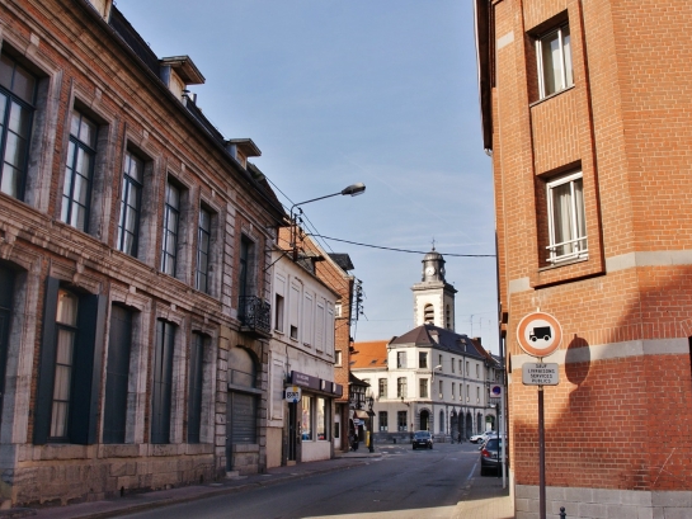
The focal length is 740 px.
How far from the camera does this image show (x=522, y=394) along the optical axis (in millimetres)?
11062

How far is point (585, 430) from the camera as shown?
9.91m

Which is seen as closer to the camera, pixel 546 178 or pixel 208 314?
pixel 546 178

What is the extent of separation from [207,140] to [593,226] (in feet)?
42.4

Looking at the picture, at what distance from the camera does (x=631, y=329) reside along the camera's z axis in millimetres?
9634

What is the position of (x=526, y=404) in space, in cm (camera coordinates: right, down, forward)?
(267, 214, 1091)

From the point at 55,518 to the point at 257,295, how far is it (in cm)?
1348

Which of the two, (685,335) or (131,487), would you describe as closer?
(685,335)

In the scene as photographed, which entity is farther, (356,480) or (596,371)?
(356,480)

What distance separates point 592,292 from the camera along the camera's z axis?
405 inches

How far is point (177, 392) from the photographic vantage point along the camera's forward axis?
19.2 m

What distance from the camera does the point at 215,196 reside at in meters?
21.9

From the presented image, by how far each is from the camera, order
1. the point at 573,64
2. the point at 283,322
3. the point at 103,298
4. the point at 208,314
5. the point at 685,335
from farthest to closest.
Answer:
1. the point at 283,322
2. the point at 208,314
3. the point at 103,298
4. the point at 573,64
5. the point at 685,335

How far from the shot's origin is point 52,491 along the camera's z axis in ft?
44.9

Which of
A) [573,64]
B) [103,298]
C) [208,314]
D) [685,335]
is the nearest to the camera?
[685,335]

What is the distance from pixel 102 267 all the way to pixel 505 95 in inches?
355

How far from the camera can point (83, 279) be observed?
1510cm

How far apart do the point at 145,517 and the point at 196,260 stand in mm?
8885

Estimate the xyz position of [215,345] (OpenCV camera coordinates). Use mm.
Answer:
(-3817, 2520, 21570)

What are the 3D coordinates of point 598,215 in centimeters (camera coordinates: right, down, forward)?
(356, -63, 1039)

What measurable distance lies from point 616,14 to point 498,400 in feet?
50.2

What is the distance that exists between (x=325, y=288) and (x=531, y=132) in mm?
24353

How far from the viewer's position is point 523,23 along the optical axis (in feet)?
39.8
